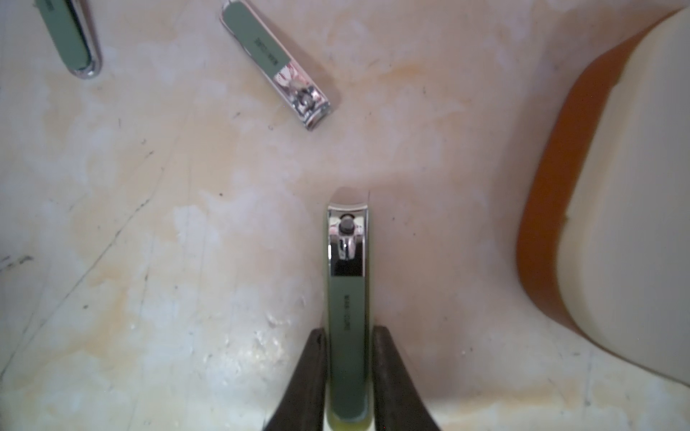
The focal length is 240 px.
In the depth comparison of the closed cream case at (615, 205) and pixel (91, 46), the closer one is the closed cream case at (615, 205).
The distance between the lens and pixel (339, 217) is 9 centimetres.
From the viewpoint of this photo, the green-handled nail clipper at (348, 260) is 9 centimetres away.
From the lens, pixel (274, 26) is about 10 centimetres away.
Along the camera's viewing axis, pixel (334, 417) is 10 centimetres out.
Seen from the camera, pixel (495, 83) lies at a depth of 10 centimetres.
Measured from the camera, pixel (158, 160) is 10 centimetres away.
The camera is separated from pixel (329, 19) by 10 centimetres.
